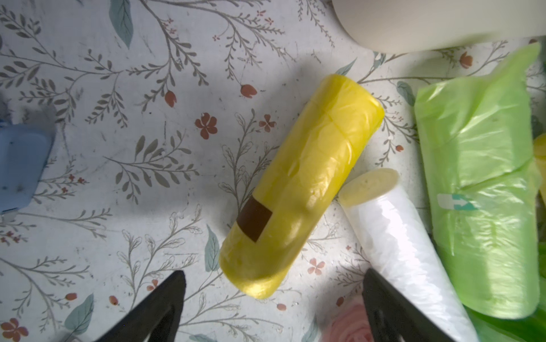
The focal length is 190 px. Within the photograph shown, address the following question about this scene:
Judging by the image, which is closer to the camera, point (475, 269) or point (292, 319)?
point (475, 269)

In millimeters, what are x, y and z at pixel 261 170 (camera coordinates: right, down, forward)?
(-9, 0, 148)

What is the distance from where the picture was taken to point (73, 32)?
0.13 m

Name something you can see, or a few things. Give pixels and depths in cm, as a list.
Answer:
- white roll [399, 252]: 11.4 cm
- yellow roll [302, 183]: 10.4 cm

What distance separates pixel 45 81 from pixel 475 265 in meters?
0.31

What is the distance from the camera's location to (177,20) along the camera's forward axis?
0.14 m

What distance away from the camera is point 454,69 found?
0.15 meters

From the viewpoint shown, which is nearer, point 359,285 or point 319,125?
point 319,125

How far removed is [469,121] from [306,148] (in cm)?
10.5

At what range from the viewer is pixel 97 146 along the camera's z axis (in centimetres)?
13.9

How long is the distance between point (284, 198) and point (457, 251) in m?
0.13

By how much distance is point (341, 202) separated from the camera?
138 mm

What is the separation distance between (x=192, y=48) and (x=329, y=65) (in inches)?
3.99

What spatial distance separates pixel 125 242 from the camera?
0.477 feet

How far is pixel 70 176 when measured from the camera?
139 mm

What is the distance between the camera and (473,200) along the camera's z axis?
0.391 feet

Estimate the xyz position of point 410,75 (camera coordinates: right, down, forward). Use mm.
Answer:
(107, -69, 148)
